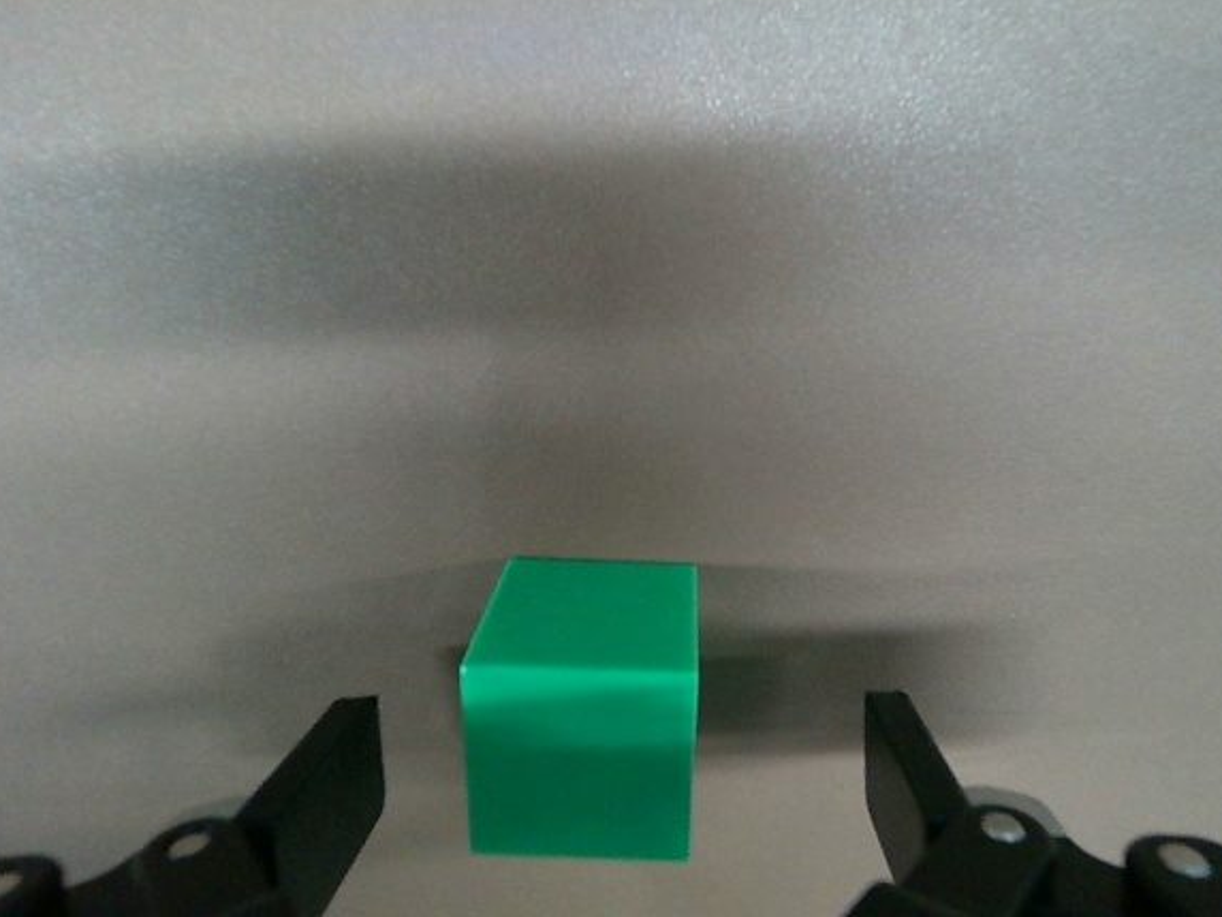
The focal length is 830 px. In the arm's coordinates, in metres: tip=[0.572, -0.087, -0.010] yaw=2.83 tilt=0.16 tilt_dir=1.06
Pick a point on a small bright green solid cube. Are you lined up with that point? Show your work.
Small bright green solid cube: pixel (580, 661)
Where the gripper would land: (623, 708)
Error right in the image ~ -0.004 m
Error up in the image ~ 0.031 m
Image right, in the arm's axes = (cos(yaw), sin(yaw)) = (cos(2.83), sin(2.83)) = (-0.952, 0.307)
Image up, in the arm's axes = (-sin(yaw), cos(yaw)) = (-0.307, -0.952)
Move = error right * image right + error up * image up = -0.004 * (-0.952, 0.307) + 0.031 * (-0.307, -0.952) = (-0.006, -0.031) m
New position = tip + move = (0.572, -0.087) + (-0.006, -0.031) = (0.566, -0.118) m
Length of the move = sqrt((-0.006)**2 + (-0.031)**2) = 0.032 m
Lined up (within 0.02 m)? 0.032 >= 0.02, so no
